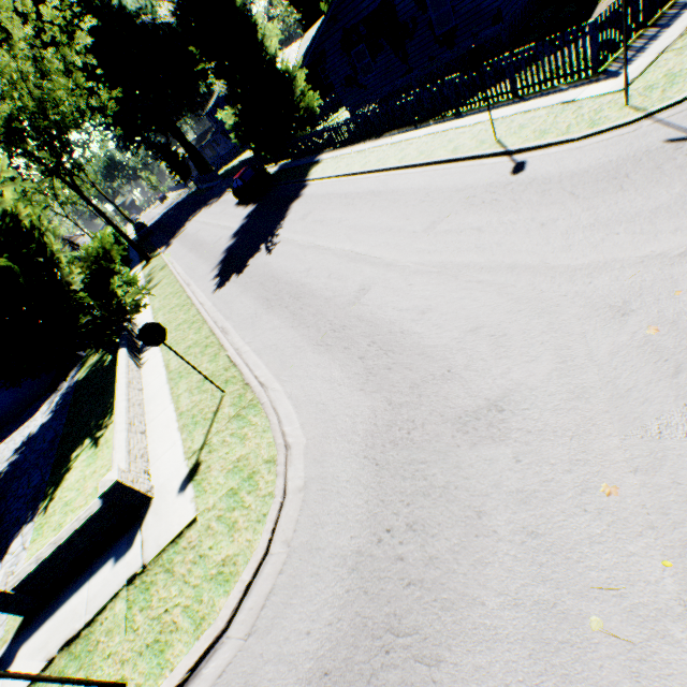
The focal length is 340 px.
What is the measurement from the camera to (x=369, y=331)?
705cm

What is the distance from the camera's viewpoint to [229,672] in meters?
4.01

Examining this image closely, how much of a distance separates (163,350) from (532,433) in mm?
12084

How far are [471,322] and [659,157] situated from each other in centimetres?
456

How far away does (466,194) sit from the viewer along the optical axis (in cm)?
884

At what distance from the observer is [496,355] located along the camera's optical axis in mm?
5043

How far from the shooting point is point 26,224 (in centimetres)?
1228

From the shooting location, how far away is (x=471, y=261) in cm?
684

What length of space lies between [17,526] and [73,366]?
11.2 metres

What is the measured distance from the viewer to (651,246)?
4941 mm

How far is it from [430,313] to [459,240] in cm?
225

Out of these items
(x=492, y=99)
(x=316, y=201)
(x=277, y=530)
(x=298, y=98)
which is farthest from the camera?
(x=298, y=98)

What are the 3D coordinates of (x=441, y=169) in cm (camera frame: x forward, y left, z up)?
(1080, -309, 548)

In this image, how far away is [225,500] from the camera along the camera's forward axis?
5.77m

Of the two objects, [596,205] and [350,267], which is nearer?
[596,205]

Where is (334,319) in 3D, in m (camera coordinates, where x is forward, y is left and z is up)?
(8.05, 0.21, 0.57)

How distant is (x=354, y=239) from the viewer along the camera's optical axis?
1052 cm

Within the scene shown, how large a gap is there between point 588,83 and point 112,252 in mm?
17001

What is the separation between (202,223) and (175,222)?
14.7 meters

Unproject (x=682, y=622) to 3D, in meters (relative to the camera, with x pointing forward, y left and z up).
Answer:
(2.59, -2.56, -2.10)

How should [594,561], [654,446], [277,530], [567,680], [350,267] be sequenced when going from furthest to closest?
[350,267] > [277,530] > [654,446] > [594,561] > [567,680]

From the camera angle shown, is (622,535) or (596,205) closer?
(622,535)
